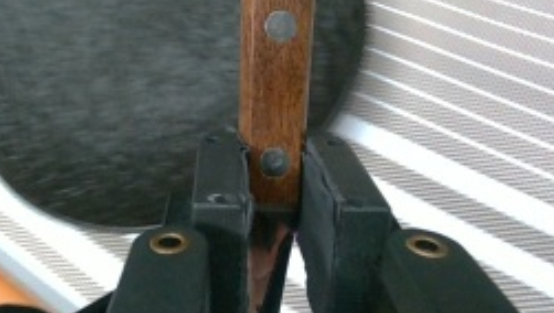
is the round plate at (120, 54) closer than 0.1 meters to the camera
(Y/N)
N.
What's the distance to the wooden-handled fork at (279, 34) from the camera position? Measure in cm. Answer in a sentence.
From where the picture was taken, the wooden-handled fork at (279, 34) is about 8.3 centimeters away.
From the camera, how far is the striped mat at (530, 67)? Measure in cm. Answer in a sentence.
Seen from the camera, the striped mat at (530, 67) lies at a depth of 23.1 centimeters.
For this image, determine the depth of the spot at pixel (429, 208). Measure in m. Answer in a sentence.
Measured from the camera, the spot at pixel (429, 208) is 0.212 meters away.
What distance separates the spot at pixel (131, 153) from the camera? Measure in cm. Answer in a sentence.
The camera sees the spot at pixel (131, 153) at a depth of 22.3 centimeters.
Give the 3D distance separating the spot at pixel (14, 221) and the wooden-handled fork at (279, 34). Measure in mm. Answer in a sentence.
As the crow flies, the spot at pixel (14, 221) to the wooden-handled fork at (279, 34) is 202 millimeters.
